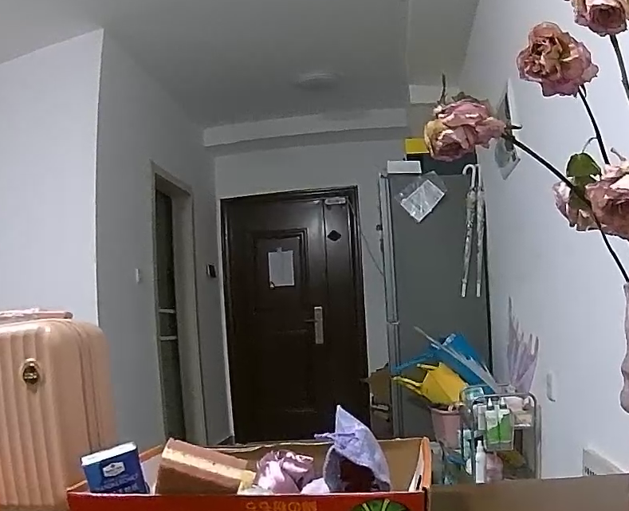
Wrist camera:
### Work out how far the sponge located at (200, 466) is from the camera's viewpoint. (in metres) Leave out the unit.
0.46

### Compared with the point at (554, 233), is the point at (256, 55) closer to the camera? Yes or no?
no

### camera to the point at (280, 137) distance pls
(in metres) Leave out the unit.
4.96

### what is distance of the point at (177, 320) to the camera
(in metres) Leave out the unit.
4.30

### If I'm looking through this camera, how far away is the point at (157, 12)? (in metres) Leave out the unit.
3.03

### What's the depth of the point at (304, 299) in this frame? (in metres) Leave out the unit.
5.06

